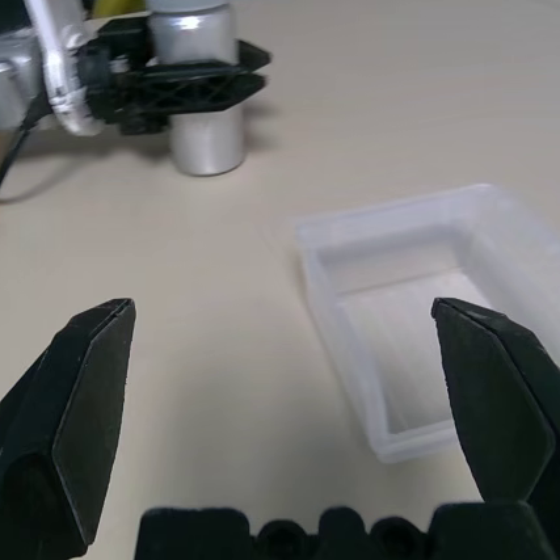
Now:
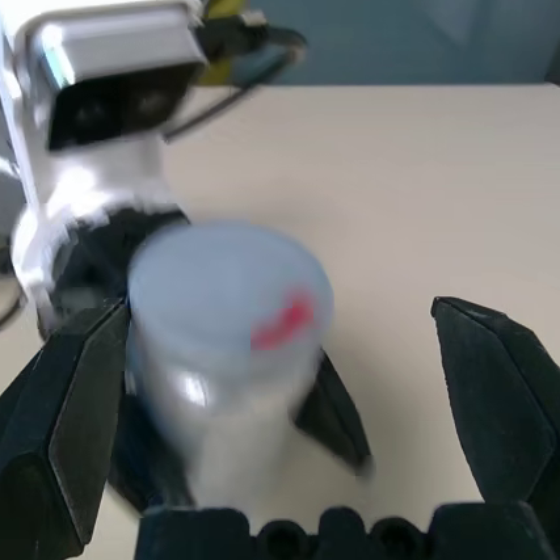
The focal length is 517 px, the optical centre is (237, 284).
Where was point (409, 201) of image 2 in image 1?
[350, 53]
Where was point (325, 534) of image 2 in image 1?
on the gripper
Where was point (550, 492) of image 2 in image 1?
on the gripper
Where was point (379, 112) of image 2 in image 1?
[304, 9]
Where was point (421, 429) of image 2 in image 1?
[408, 166]
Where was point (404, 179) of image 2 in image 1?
[341, 41]
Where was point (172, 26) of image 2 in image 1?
out of view
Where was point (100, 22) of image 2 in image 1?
out of view
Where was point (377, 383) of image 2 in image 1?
[364, 150]
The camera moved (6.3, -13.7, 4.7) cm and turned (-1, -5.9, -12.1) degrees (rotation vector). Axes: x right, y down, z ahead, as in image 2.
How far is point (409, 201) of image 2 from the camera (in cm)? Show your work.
Same point in image 1: (350, 53)
Lens distortion: small
Corrected for the turn = (350, 53) rotated by (1, 5.9, 12.1) degrees = (458, 70)
Parallax in y = 70 - 201 = -131 px
Pixels from centre = 70 - 284 = -214 px
Depth = (focal length * move down - pixels from centre * move ahead) / parallax = (517 * (-13.7) - (-214) * 4.7) / (-131) = (-7082.9 - (-1005.8)) / (-131) = -6077.1 / (-131) = 46.4 cm
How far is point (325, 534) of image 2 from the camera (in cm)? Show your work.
Same point in image 1: it moves with the camera, so can't triangulate
Depth ~ 6.0 cm
